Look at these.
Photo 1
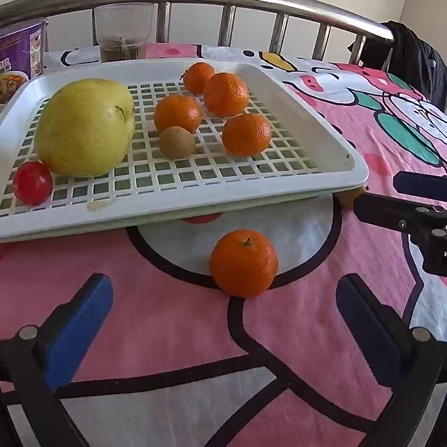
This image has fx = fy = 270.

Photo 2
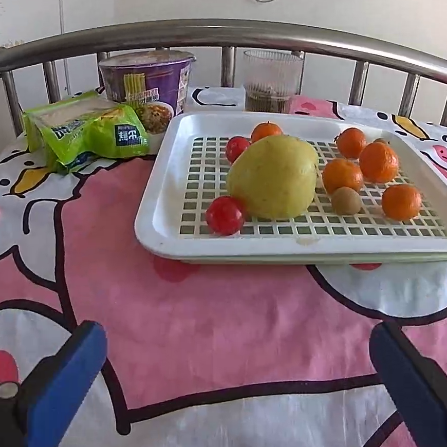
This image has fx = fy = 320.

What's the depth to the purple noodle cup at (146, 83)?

34.6cm.

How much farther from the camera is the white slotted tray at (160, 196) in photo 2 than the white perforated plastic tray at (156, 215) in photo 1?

10.4cm.

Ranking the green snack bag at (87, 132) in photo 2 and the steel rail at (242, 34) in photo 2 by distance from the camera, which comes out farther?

The steel rail.

